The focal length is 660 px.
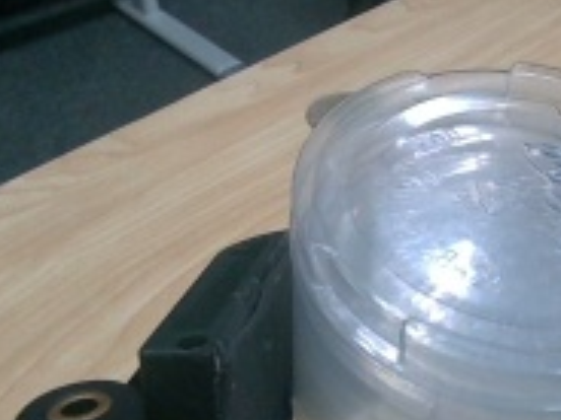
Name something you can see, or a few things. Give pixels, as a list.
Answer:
- top cup (516, 248)

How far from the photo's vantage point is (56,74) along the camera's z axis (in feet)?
5.406

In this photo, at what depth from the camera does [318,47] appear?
47.9 centimetres

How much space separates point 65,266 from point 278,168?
0.119 meters

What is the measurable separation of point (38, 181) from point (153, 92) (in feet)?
3.984

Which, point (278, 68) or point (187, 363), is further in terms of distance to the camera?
point (278, 68)

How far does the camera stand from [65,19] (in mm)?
1847

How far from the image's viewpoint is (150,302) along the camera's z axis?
0.314 meters

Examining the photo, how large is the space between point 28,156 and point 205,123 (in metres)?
1.100

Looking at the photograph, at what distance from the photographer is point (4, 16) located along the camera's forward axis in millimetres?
1876

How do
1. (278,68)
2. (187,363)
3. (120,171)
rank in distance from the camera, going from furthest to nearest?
(278,68) > (120,171) > (187,363)

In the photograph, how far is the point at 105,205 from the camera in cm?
36.8

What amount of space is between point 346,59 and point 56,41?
145.5 centimetres

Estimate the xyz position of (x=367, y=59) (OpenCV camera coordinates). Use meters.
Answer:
(0.061, -0.103, 0.462)

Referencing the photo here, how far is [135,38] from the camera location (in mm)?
1761

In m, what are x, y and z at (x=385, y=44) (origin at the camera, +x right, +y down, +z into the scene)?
(0.076, -0.118, 0.477)

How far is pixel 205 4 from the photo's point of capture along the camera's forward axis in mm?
1884

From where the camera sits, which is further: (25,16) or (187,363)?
(25,16)
